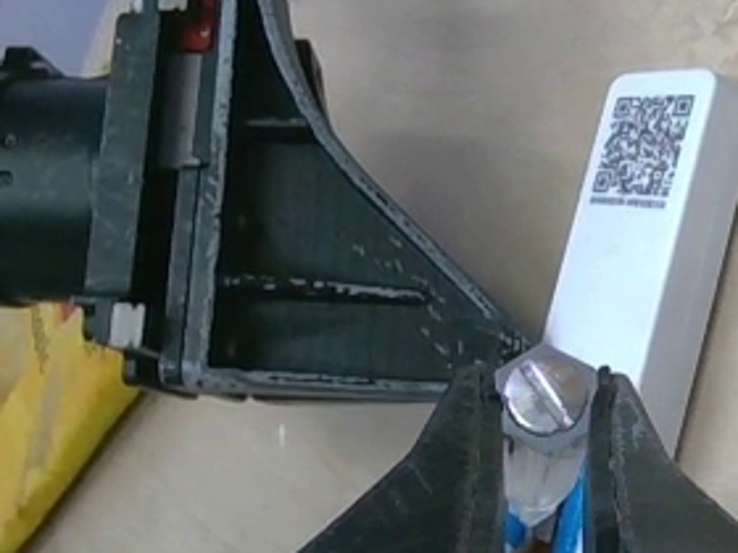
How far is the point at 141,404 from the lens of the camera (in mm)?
436

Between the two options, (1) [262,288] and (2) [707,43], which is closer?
(1) [262,288]

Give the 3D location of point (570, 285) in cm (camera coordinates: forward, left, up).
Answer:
(24.8, -4.9, -0.2)

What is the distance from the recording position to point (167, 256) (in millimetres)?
243

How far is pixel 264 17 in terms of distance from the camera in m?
0.245

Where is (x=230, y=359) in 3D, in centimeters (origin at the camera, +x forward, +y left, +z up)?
(23.9, 3.0, -1.8)

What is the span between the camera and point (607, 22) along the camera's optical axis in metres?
0.291

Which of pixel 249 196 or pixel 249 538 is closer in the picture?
pixel 249 196

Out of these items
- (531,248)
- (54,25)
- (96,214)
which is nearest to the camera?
(96,214)

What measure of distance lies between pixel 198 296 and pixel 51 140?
5.5 centimetres

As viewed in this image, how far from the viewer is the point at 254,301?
0.243 metres

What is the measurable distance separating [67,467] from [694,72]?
311 mm

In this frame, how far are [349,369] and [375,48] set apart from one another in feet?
0.562

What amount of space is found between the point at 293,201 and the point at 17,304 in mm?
79

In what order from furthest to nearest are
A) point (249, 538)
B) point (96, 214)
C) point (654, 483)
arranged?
1. point (249, 538)
2. point (96, 214)
3. point (654, 483)

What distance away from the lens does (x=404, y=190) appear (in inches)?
13.49

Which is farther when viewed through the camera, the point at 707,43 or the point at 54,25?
the point at 54,25

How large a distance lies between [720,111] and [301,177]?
98 millimetres

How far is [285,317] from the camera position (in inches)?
9.57

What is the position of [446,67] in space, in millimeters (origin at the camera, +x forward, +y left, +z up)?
(343, -26, 69)

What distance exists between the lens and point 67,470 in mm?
444

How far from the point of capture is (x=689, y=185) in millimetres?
225

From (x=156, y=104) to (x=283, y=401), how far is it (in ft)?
0.284
